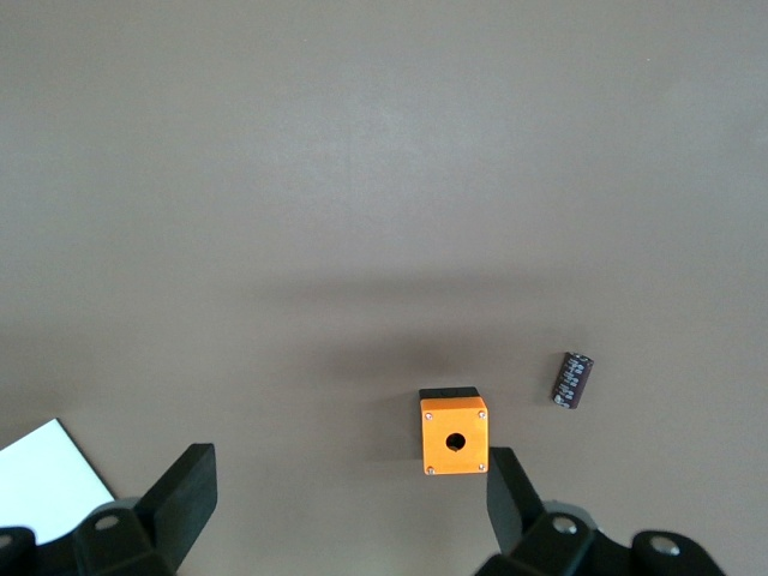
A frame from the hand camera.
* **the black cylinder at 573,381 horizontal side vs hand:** right
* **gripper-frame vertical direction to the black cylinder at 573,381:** down
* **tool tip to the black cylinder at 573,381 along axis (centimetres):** 37.1
